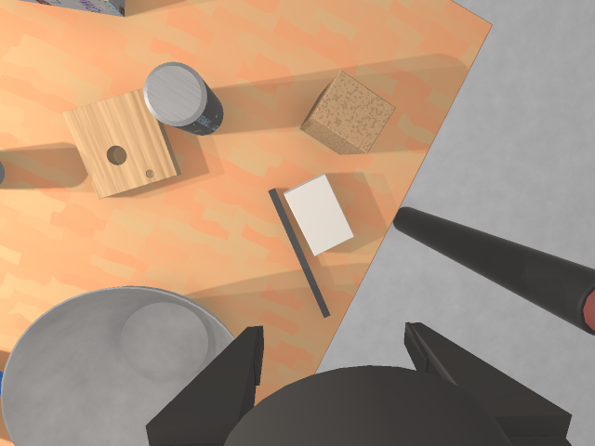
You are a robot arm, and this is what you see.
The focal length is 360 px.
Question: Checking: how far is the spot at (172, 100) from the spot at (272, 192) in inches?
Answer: About 7.0 inches

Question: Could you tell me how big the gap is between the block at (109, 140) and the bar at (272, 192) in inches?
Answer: About 4.3 inches

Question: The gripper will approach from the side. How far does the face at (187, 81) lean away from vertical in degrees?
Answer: About 90°

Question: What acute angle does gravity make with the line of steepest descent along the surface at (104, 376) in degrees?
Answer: About 32°

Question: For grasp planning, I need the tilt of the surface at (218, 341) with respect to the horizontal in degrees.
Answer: About 58°

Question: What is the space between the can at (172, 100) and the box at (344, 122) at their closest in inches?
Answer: About 3.7 inches

